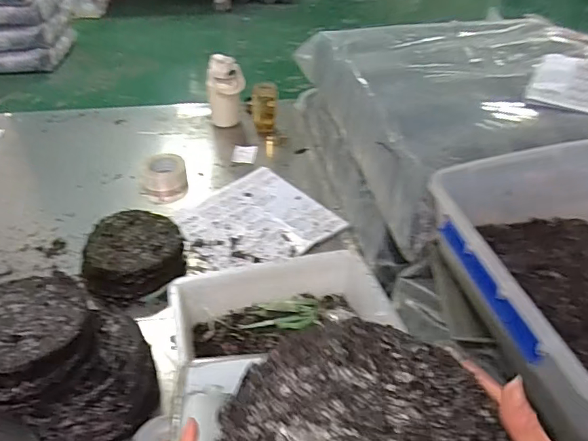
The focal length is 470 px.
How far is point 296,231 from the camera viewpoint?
1.12 metres

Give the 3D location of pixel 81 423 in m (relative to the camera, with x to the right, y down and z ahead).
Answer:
(-0.316, 0.300, 0.680)

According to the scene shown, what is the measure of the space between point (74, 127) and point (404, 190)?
3.721 ft

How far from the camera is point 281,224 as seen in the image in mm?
1137

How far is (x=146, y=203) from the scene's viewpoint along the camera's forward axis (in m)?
1.20

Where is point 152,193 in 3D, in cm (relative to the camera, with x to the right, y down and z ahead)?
(-37.7, -7.3, 123.8)

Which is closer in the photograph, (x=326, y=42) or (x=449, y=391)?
(x=449, y=391)

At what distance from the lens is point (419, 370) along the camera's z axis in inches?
15.49

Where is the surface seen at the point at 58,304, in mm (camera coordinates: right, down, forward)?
(-375, 135, 729)

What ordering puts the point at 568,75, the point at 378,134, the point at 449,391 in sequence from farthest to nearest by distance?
the point at 568,75 > the point at 378,134 > the point at 449,391

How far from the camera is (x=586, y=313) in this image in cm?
63.6

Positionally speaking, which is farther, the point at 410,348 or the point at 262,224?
the point at 262,224

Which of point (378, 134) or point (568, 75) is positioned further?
point (568, 75)

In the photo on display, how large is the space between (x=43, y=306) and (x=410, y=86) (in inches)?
33.53

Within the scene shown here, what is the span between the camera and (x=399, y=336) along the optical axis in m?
0.42

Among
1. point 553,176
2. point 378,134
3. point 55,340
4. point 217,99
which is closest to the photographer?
point 55,340

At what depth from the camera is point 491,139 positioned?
0.86m

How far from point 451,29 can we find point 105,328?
1212 mm

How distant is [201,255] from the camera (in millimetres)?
1055

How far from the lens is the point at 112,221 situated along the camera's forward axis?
3.332 ft

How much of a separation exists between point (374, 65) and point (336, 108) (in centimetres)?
13.9

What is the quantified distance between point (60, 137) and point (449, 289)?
1.25 meters

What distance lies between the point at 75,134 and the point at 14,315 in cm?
89.4
